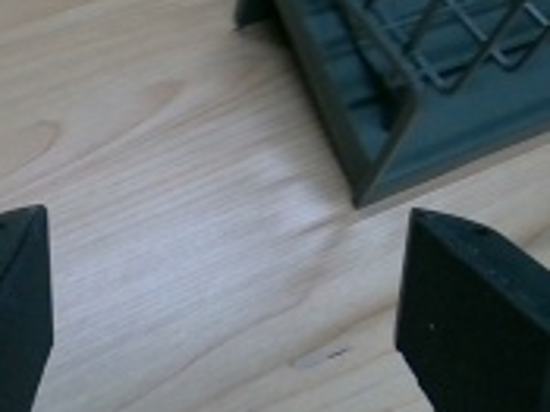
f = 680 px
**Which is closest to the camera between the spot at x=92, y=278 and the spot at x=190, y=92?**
the spot at x=92, y=278

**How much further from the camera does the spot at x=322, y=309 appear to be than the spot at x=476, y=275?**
139mm

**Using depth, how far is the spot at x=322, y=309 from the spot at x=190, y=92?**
96mm

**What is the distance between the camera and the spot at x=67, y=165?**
230mm

